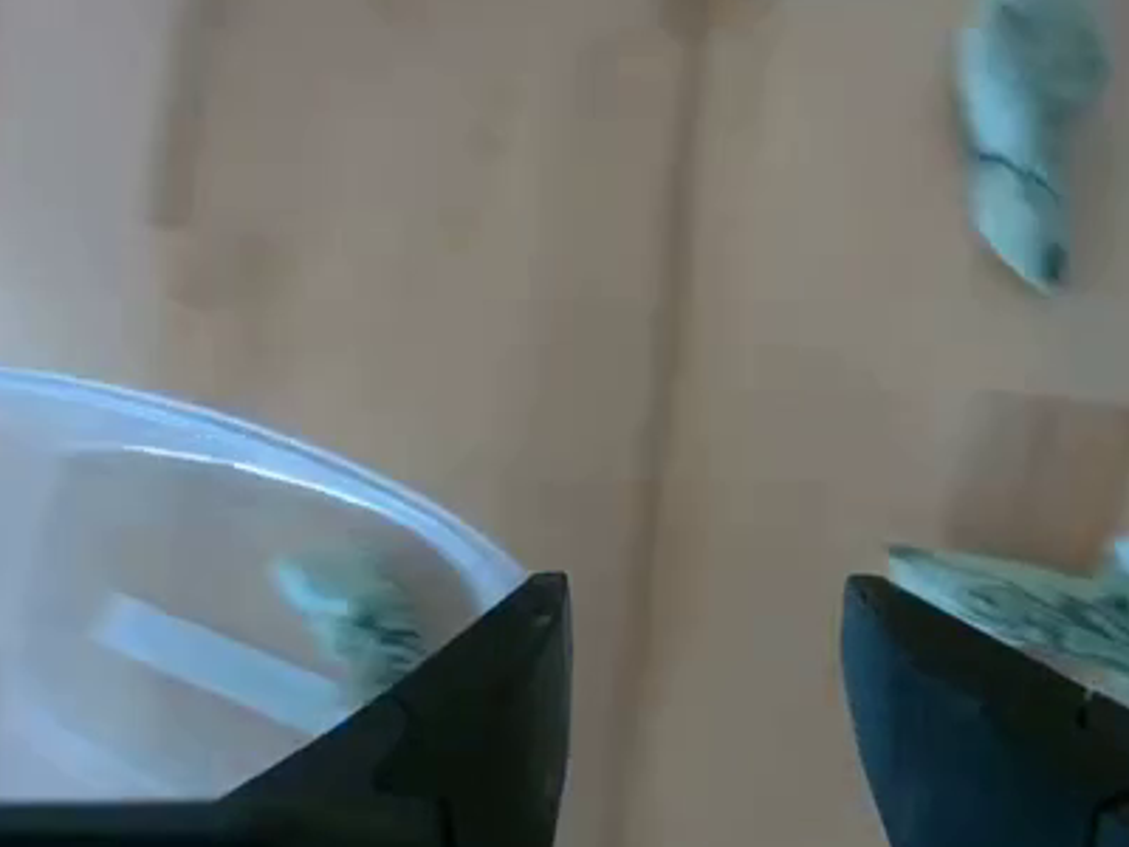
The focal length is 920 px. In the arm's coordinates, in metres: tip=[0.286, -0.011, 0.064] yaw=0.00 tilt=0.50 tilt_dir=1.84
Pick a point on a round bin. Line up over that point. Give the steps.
Round bin: pixel (12, 633)
Going straight down, the gripper lands at: (731, 601)
Gap right in the picture ≈ -0.155 m
Gap up in the picture ≈ -0.007 m
Picture right, in the arm's axes = (cos(yaw), sin(yaw)) = (cos(0.00), sin(0.00)) = (1.000, 0.000)
Picture up, in the arm's axes = (-sin(yaw), cos(yaw)) = (0.000, 1.000)
Move = gap right * picture right + gap up * picture up = -0.155 * (1.000, 0.000) + (-0.007) * (0.000, 1.000) = (-0.155, -0.007) m
New position = tip + move = (0.286, -0.011) + (-0.155, -0.007) = (0.131, -0.018) m
Distance to move = sqrt((-0.155)^2 + (-0.007)^2) = 0.155 m
Lined up before the move (within 0.02 m)? 0.155 >= 0.02, so no
